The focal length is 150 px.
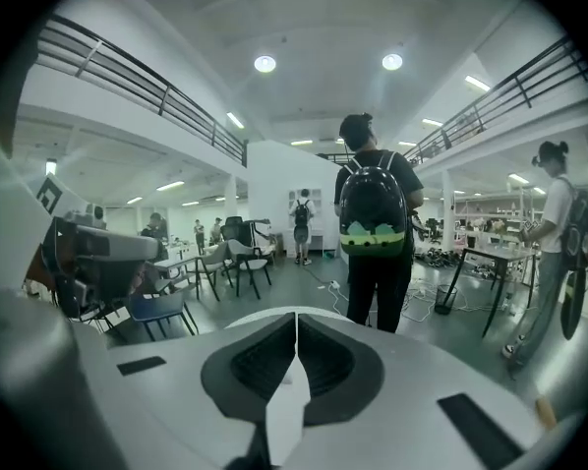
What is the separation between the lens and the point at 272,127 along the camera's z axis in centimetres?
711.4

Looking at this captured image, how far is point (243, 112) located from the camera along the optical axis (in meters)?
4.66

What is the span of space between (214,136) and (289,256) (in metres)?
3.96

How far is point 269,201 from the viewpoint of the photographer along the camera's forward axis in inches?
186.76

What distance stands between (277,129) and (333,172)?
17.528 ft

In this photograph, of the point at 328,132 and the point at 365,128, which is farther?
the point at 328,132

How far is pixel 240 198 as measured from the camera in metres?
6.60

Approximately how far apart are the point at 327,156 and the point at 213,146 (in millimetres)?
4769

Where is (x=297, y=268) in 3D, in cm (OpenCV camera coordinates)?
(7.7, 76.0, 326.0)

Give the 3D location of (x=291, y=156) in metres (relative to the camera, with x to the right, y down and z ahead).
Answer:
(-0.082, -2.557, 4.557)

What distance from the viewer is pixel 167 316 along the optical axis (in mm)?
840

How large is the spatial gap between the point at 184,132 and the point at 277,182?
297.3 centimetres

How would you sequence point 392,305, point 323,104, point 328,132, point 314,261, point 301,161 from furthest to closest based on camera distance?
point 328,132 > point 323,104 > point 301,161 > point 314,261 > point 392,305

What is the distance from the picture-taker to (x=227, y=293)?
6.983ft

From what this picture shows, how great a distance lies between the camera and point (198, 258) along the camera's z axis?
1806 millimetres

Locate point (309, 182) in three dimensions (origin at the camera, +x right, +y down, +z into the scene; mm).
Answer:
(474, -1647, 4502)

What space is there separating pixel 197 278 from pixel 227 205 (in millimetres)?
2653

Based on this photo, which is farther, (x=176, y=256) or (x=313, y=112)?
(x=313, y=112)

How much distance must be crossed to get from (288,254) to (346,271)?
75.61 inches

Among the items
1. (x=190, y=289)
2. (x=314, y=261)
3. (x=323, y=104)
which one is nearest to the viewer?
(x=190, y=289)

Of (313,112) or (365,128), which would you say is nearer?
(365,128)

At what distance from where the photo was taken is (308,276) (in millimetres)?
2769

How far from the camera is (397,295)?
29.78 inches
